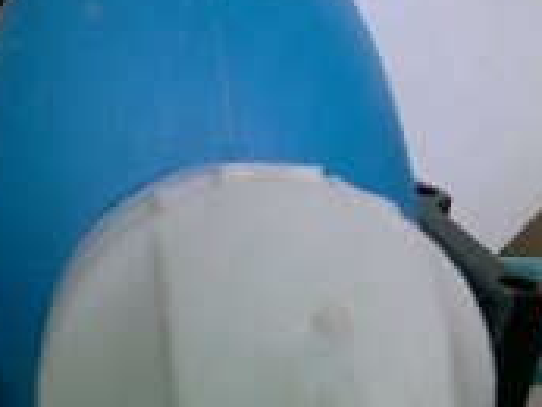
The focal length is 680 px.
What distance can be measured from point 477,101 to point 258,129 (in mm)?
400

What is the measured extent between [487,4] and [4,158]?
41.9 cm

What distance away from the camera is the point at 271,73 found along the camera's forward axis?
0.08 m

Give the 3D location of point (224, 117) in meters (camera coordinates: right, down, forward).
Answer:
(-0.006, -0.010, 0.079)

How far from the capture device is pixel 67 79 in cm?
8.0

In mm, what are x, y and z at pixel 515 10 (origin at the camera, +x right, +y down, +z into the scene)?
(143, -117, 454)

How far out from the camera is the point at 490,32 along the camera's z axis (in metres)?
0.45

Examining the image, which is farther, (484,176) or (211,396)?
(484,176)

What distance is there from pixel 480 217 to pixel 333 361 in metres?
0.43

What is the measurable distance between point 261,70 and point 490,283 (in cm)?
3.8

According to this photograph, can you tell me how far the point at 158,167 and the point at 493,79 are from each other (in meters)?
0.41

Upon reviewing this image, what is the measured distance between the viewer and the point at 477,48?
0.45m

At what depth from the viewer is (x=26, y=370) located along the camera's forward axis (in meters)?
0.08

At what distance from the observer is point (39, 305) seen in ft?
0.25

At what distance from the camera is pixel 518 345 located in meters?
0.09

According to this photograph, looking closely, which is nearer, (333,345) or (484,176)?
(333,345)

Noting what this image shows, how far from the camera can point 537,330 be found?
0.09m

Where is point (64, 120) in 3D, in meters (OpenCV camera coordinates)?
(-0.025, -0.010, 0.079)

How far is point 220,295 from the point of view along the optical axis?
0.187 feet

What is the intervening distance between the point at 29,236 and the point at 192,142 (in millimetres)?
22
